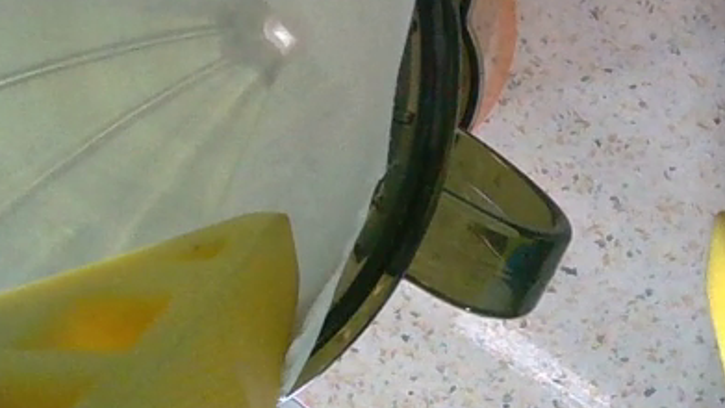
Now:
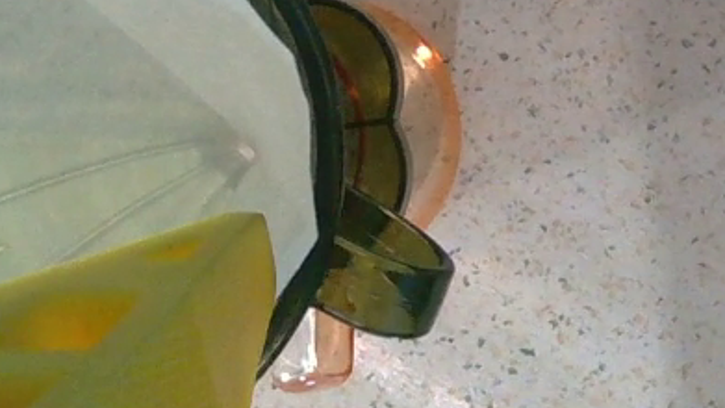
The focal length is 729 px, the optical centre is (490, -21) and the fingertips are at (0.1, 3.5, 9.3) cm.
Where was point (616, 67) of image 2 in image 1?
out of view
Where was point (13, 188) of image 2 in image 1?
out of view
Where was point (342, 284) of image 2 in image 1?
[431, 245]
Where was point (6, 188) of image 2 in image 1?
out of view
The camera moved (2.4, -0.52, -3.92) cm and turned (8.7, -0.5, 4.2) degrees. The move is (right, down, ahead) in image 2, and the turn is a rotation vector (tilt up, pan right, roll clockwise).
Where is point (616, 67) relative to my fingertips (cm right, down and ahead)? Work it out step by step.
In image 1: out of view, so can't triangulate
Depth ≈ 28.3 cm
Right of the camera = (x - centre x) × depth / focal length = (616 - 490) × 28.3 / 729 = 4.9 cm
Down from the camera = (y - centre y) × depth / focal length = (67 - (-21)) × 28.3 / 729 = 3.4 cm
From the fingertips = (right, down, depth) - fingertips = (4.9, 3.4, 28.3) - (0.1, 3.5, 9.3) = (4.8, -0.1, 19.0) cm
If I closed now, would that point be between the fingertips? no
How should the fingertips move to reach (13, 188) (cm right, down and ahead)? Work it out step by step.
In image 1: out of view, so can't triangulate
Depth ≈ 15.7 cm
Right of the camera ≈ -10.4 cm
Down from the camera ≈ 4.6 cm
From the fingertips = (right, down, depth) - fingertips = (-10.4, 4.6, 15.7) - (0.1, 3.5, 9.3) = (-10.5, 1.1, 6.4) cm
If I closed now, would that point be between the fingertips? no
